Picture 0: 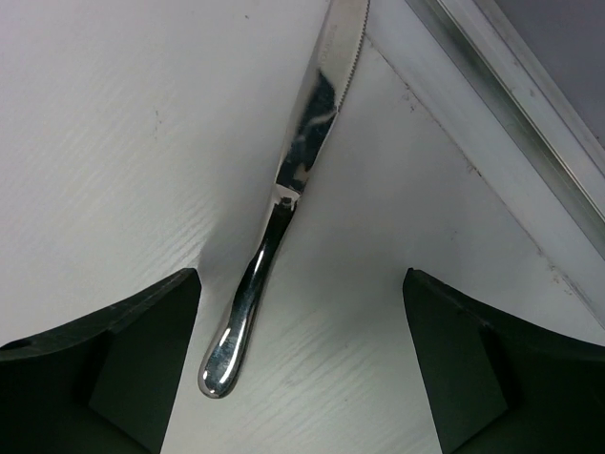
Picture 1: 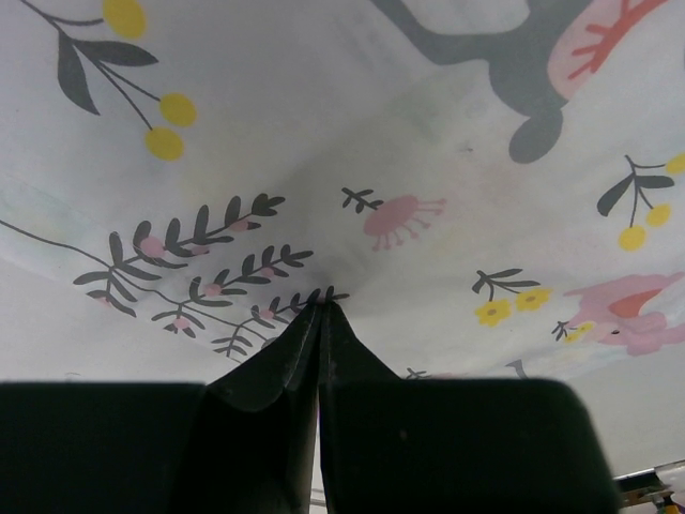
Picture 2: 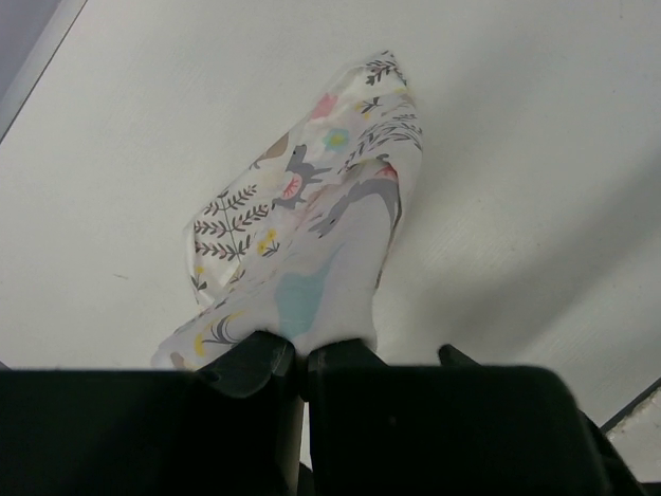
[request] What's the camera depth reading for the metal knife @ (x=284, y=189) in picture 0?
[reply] 0.143 meters
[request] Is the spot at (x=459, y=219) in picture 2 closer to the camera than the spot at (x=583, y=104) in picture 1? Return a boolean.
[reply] false
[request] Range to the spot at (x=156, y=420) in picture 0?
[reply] 0.108 meters
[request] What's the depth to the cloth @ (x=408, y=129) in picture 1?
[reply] 0.098 meters
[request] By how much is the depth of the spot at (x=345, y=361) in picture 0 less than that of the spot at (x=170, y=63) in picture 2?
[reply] 0.257 meters
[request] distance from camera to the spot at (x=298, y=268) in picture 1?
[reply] 0.128 meters
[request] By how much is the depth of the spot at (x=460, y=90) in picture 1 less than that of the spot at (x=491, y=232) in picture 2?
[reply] 0.326 meters
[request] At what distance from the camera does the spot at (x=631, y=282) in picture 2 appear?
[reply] 0.415 meters
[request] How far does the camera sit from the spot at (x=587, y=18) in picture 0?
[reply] 0.133 meters
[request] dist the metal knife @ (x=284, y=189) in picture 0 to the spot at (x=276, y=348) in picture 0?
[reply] 0.069 meters
